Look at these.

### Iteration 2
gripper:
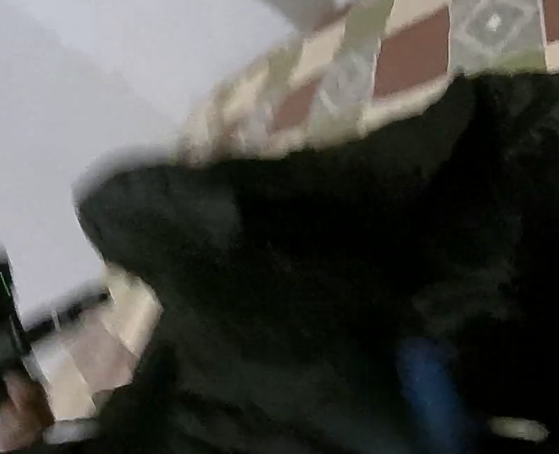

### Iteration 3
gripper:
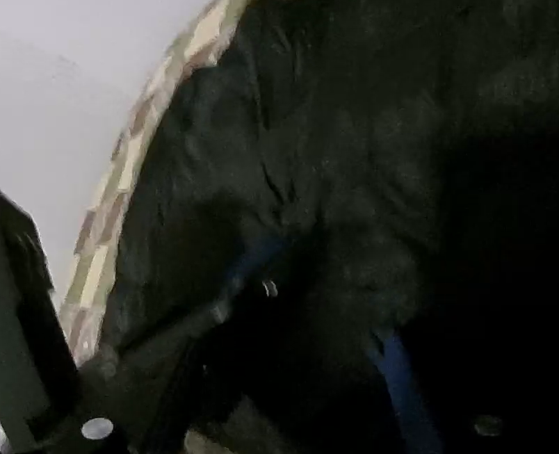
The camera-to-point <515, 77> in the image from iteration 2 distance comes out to 22.8 cm.
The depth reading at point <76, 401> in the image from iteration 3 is 13.4 cm.
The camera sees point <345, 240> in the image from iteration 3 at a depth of 20.3 cm.
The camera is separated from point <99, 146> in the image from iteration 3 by 104.8 cm.
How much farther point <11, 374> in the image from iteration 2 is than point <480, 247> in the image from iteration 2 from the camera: 10.0 cm.
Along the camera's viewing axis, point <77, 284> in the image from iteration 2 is 103.6 cm out.
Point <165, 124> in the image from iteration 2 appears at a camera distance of 121.3 cm.
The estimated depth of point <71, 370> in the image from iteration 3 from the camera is 14.2 cm.
